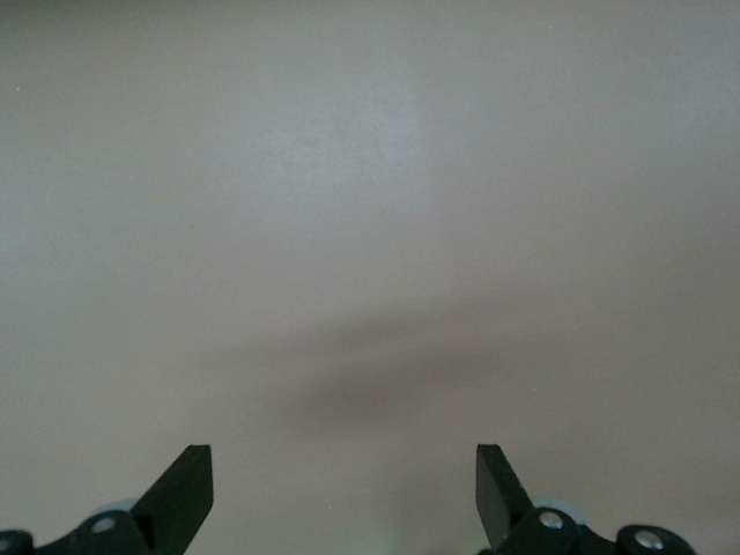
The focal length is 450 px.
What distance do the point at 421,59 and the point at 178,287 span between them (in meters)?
0.433

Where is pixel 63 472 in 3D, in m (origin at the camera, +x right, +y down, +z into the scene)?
(-0.444, 0.271, 0.635)

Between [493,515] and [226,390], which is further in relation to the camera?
[226,390]

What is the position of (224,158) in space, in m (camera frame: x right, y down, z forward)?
(-0.192, -0.159, 0.575)

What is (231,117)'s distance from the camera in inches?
22.35

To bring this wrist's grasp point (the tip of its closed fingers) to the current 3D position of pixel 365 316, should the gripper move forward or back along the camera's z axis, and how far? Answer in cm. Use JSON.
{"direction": "forward", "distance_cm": 44.7}

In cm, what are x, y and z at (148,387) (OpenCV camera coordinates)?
(-31.3, 14.7, 62.0)

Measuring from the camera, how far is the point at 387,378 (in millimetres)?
625

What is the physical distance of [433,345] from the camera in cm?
61.9

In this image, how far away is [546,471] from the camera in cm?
64.9

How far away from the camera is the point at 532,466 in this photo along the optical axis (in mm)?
648

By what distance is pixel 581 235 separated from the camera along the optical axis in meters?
0.600

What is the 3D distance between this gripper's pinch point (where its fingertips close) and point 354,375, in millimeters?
464

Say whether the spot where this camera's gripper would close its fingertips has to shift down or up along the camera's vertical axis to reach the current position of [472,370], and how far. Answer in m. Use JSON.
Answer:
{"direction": "down", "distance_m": 0.061}

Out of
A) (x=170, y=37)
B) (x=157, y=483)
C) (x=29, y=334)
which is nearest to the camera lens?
(x=157, y=483)

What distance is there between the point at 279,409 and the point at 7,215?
43.9cm

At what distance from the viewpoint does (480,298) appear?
0.611 metres

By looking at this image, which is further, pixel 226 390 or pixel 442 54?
pixel 226 390

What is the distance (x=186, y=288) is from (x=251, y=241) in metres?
0.110

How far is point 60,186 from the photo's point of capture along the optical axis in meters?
0.576

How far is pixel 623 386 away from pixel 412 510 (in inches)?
13.91

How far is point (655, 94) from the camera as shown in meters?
0.574

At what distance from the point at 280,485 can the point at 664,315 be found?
0.594 metres

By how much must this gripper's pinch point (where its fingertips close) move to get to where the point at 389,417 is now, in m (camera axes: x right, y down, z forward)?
(0.032, 0.129, 0.469)

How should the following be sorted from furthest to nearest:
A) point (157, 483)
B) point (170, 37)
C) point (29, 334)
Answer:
point (29, 334), point (170, 37), point (157, 483)

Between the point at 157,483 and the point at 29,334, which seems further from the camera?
the point at 29,334

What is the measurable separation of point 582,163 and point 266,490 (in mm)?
631
